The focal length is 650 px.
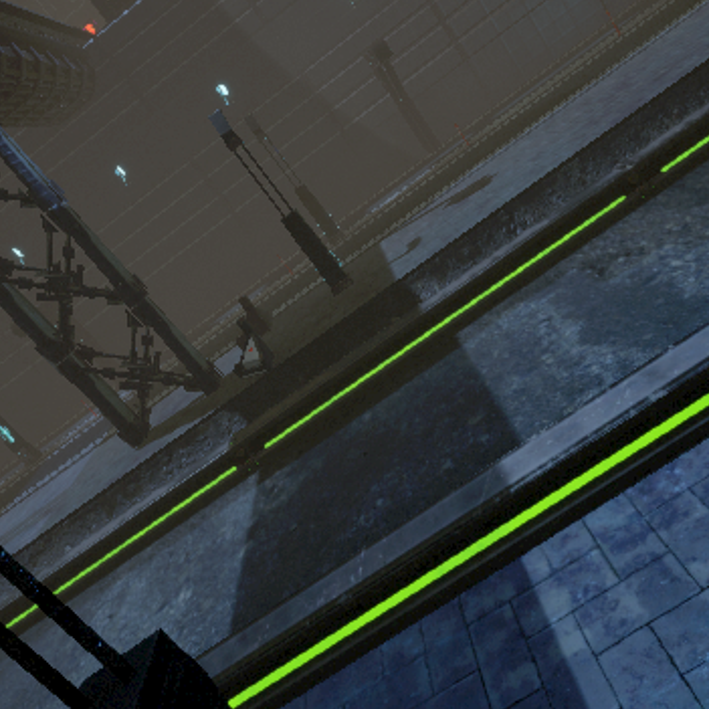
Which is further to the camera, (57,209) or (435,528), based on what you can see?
(57,209)

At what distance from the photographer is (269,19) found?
25.9 metres

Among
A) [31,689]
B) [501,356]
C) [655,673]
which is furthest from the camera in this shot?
[31,689]

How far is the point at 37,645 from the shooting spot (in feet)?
46.3

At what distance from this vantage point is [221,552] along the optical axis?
12.1 metres

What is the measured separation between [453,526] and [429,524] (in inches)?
15.3

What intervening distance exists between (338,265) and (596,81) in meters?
9.66

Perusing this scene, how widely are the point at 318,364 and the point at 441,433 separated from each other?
18.0 ft

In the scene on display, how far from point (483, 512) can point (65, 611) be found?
16.7 ft

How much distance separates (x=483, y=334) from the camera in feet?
40.6

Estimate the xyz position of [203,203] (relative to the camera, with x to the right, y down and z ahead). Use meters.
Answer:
(-6.67, -6.74, 28.35)

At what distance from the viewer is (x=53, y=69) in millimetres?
21872

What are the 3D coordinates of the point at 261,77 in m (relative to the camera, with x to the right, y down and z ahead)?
(-3.92, -11.77, 26.84)

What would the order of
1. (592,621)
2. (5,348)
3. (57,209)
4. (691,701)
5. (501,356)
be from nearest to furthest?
(691,701), (592,621), (501,356), (57,209), (5,348)

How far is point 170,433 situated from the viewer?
663 inches

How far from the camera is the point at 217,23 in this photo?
2585cm

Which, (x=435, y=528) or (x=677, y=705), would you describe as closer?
(x=677, y=705)

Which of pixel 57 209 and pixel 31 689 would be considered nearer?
pixel 31 689

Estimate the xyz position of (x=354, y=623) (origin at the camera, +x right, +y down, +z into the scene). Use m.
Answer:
(0.01, 3.11, 7.72)

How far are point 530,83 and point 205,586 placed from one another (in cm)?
2356

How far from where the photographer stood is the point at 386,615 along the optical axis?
753 centimetres

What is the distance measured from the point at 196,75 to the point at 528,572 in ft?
86.2

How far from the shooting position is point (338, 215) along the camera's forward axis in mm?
28970
